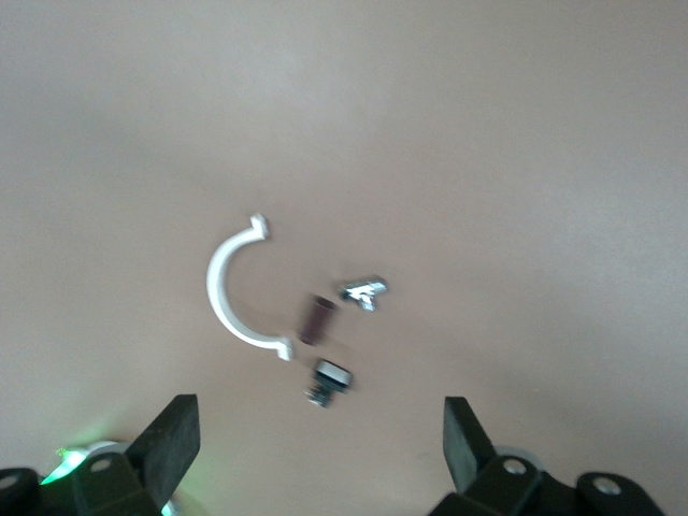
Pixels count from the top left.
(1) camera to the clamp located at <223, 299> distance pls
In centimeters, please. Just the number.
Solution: 58.2
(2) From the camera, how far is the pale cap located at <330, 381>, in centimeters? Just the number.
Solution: 56.5
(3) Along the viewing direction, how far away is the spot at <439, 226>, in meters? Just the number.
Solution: 0.529
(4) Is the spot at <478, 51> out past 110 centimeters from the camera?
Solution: no
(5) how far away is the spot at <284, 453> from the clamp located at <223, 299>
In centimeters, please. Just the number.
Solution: 25.5
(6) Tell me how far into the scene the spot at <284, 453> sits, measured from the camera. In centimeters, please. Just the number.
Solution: 62.9
